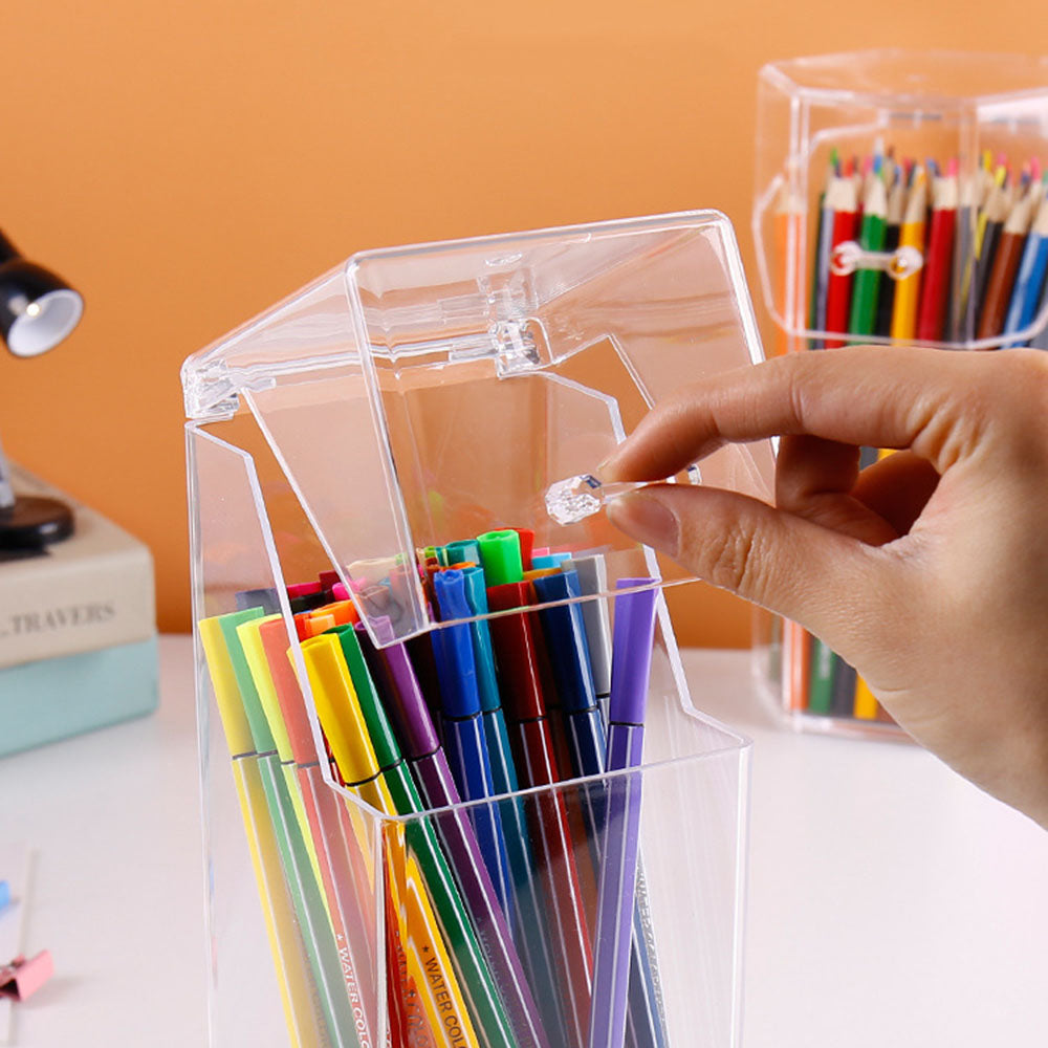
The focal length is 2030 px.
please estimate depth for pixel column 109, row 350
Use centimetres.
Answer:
89.8 centimetres
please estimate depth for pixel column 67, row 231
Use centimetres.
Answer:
88.4 centimetres
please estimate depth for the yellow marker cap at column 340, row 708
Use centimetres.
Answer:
45.9 centimetres
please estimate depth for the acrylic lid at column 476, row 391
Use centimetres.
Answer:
52.1 centimetres
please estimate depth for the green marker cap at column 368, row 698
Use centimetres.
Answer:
46.2 centimetres
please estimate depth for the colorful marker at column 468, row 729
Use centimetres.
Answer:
47.1 centimetres
